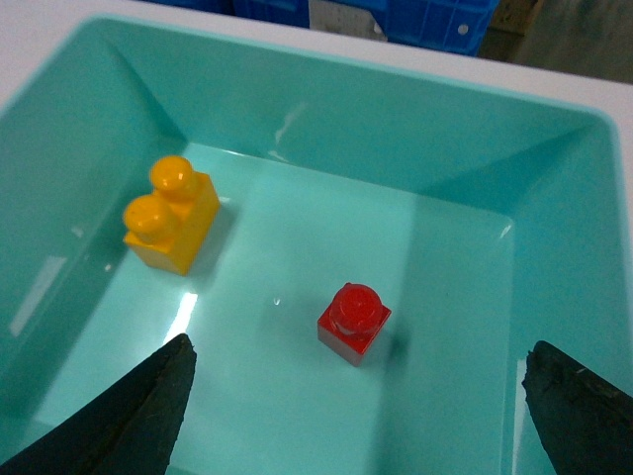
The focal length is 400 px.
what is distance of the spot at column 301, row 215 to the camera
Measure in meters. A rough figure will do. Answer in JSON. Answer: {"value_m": 0.30}
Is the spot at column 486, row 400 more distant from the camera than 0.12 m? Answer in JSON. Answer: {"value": true}
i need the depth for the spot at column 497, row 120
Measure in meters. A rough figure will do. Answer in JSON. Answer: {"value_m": 0.23}
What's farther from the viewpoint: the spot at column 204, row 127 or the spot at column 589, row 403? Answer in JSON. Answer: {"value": "spot at column 204, row 127"}
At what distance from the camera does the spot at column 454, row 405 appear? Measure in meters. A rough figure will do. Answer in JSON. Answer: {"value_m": 0.24}
